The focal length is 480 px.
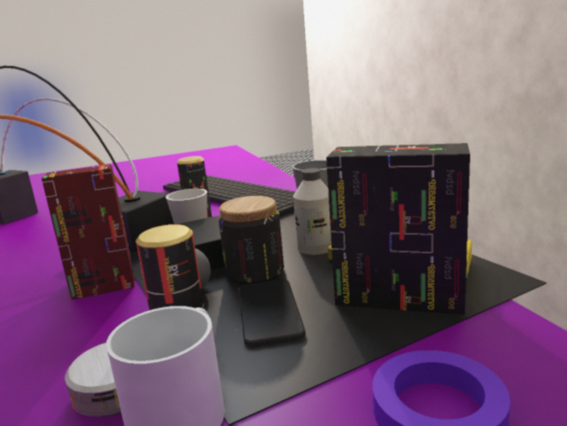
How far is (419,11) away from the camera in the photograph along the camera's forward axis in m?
1.18

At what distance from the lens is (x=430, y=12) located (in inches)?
45.04

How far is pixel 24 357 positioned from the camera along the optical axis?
573mm

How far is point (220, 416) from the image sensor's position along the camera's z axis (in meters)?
0.43

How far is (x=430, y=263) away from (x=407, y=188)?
3.69 inches

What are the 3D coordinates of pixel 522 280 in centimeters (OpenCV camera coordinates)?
(31.6, 9.0, 64.0)

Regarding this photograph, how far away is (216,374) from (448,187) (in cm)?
31.2

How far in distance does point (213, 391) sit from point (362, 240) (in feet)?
0.84

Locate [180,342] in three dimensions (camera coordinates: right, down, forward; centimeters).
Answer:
(-10.0, 12.5, 47.0)

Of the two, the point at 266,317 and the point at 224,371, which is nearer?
the point at 224,371

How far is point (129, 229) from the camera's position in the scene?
84.8 cm

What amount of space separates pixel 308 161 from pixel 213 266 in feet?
0.97

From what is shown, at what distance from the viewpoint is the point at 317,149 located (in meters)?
1.95

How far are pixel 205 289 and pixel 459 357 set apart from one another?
365 millimetres

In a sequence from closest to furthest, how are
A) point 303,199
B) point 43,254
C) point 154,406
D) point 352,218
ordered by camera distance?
point 154,406 → point 352,218 → point 303,199 → point 43,254

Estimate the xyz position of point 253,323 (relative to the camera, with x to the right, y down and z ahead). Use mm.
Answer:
(-36, 132, 581)

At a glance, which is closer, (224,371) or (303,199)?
(224,371)

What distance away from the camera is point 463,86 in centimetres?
108.1

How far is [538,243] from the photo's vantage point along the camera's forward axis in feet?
3.15

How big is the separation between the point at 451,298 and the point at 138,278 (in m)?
0.46

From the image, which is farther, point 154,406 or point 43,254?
point 43,254

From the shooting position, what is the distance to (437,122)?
119.4 cm

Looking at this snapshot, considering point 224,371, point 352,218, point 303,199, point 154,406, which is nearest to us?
point 154,406
